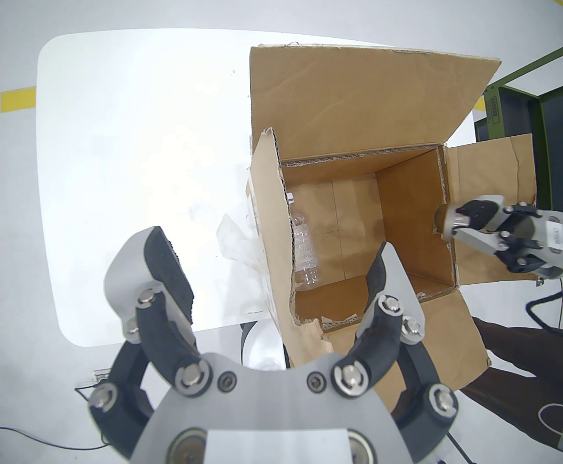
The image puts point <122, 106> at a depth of 37 cm.
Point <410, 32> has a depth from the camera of 122 cm.
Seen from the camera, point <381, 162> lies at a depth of 36 cm.
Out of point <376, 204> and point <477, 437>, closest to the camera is point <376, 204>.
